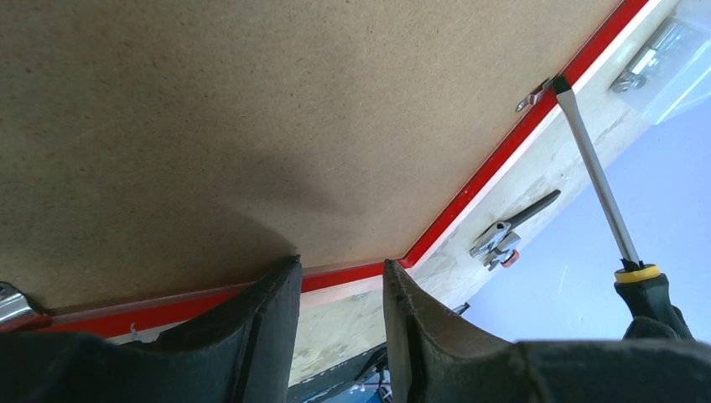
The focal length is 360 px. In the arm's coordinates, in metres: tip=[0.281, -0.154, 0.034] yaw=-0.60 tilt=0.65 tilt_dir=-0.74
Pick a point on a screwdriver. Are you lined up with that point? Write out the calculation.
Screwdriver: at (640, 280)
Where the gripper would land if lowered vertically: (323, 241)
Error right in the picture ≈ 0.102 m
Error up in the picture ≈ -0.009 m
Picture right, in the arm's axes = (cos(yaw), sin(yaw)) = (cos(-0.60), sin(-0.60)) = (0.825, -0.565)
Picture up, in the arm's axes = (-sin(yaw), cos(yaw)) = (0.565, 0.825)
Move = error right × picture right + error up × picture up = 0.102 × (0.825, -0.565) + (-0.009) × (0.565, 0.825) = (0.079, -0.065) m
New position = tip + move = (0.281, -0.154) + (0.079, -0.065) = (0.360, -0.219) m
Distance to move = √(0.079² + (-0.065)²) = 0.102 m
Lined up (within 0.02 m)? 0.102 ≥ 0.02, so no
